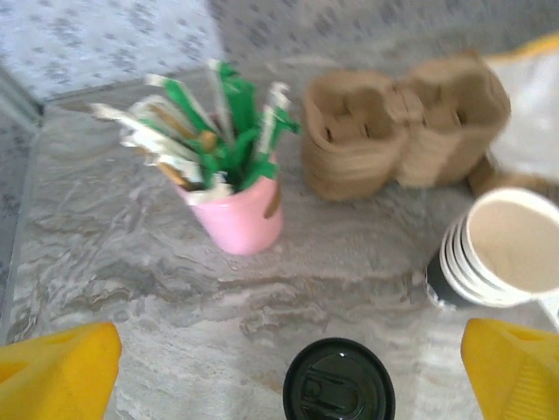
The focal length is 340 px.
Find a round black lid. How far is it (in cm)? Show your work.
Position in the image: (336, 380)
Opposite edges: (286, 378), (389, 378)
Size in the image = 389 - 286 = 103 px
Actual size: about 8.4 cm
Distance = focal length * actual size / size in the image = 340 * 8.4 / 103 = 27.7 cm
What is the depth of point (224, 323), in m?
0.414
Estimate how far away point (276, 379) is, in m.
0.384
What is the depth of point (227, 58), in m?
0.610
